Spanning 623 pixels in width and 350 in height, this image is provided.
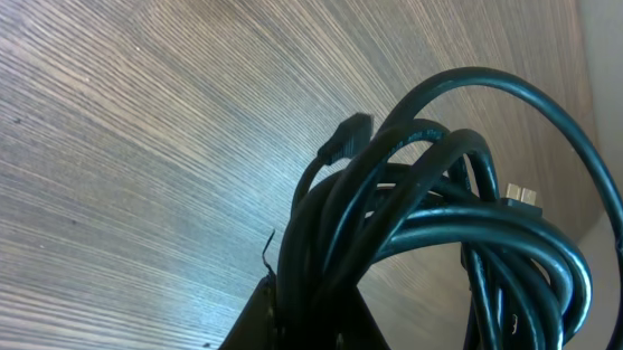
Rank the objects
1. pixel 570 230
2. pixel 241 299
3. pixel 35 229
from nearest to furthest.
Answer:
pixel 35 229 → pixel 241 299 → pixel 570 230

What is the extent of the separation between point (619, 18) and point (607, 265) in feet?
1.918

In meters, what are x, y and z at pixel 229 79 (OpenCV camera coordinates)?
(-0.055, -0.064, 0.243)

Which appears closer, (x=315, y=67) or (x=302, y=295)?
(x=302, y=295)

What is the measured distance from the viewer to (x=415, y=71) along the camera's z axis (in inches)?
12.80

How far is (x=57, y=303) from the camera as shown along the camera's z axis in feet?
0.825

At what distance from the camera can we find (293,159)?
30.0 cm

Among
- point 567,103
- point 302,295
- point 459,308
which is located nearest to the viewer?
point 302,295

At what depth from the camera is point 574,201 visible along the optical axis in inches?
26.28

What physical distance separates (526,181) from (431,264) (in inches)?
7.57

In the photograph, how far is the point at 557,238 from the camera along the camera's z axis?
10.7 cm

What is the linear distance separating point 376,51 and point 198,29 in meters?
0.144

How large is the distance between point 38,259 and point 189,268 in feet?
0.337

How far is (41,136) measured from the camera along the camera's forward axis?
0.664 feet

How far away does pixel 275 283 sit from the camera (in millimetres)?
87

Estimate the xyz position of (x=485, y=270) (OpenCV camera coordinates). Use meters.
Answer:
(0.058, 0.032, 0.122)

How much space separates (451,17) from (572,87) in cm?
27.3

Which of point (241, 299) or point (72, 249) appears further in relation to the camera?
point (241, 299)

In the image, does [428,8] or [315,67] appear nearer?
[315,67]

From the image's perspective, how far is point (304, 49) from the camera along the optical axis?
0.857ft

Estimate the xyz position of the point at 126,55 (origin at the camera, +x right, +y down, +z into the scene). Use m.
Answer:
(-0.107, -0.069, 0.206)

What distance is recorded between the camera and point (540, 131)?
0.488 metres

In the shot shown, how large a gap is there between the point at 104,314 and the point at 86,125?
0.152 metres
